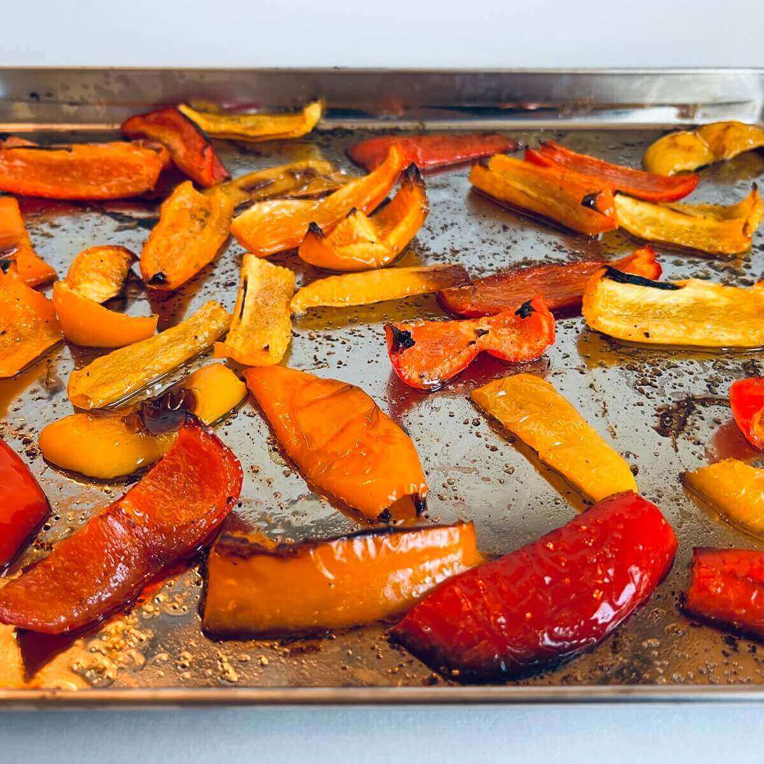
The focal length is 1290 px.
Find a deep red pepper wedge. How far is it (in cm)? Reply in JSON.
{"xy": [545, 595], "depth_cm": 39.2}
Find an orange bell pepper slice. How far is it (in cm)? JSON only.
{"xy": [328, 580], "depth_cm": 39.1}
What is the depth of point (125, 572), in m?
0.404
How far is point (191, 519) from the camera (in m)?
0.416
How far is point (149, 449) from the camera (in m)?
0.448
